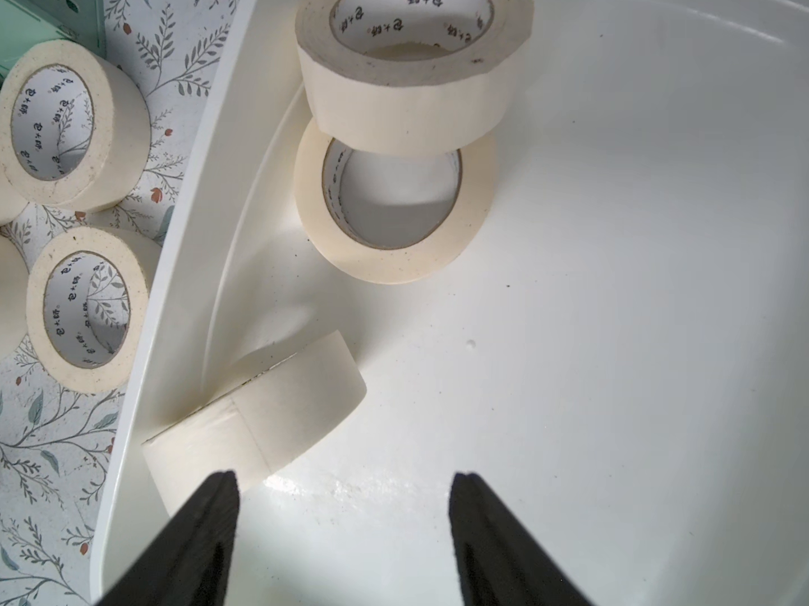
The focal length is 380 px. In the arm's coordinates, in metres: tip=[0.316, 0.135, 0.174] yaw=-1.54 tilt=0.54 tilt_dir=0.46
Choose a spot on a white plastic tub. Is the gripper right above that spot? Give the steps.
White plastic tub: pixel (646, 358)
Going straight down, the gripper lands at: (412, 366)
Offset right in the image ~ 0.136 m
Offset up in the image ~ 0.012 m
Image right, in the arm's axes = (cos(yaw), sin(yaw)) = (cos(-1.54), sin(-1.54)) = (0.031, -1.000)
Image up, in the arm's axes = (-sin(yaw), cos(yaw)) = (1.000, 0.031)
Move = offset right * image right + offset up * image up = 0.136 * (0.031, -1.000) + 0.012 * (1.000, 0.031) = (0.016, -0.136) m
Goal = tip + move = (0.316, 0.135) + (0.016, -0.136) = (0.332, -0.001) m
Distance to move = sqrt(0.016**2 + (-0.136)**2) = 0.137 m
Lined up (within 0.02 m)? 0.137 >= 0.02, so no
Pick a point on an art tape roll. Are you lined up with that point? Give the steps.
Art tape roll: pixel (73, 120)
Going straight down, the gripper lands at: (412, 366)
Offset right in the image ~ -0.293 m
Offset up in the image ~ 0.185 m
Image right, in the arm's axes = (cos(yaw), sin(yaw)) = (cos(-1.54), sin(-1.54)) = (0.031, -1.000)
Image up, in the arm's axes = (-sin(yaw), cos(yaw)) = (1.000, 0.031)
Move = offset right * image right + offset up * image up = -0.293 * (0.031, -1.000) + 0.185 * (1.000, 0.031) = (0.176, 0.299) m
Goal = tip + move = (0.316, 0.135) + (0.176, 0.299) = (0.492, 0.434) m
Distance to move = sqrt(0.176**2 + 0.299**2) = 0.347 m
Lined up (within 0.02 m)? 0.347 >= 0.02, so no
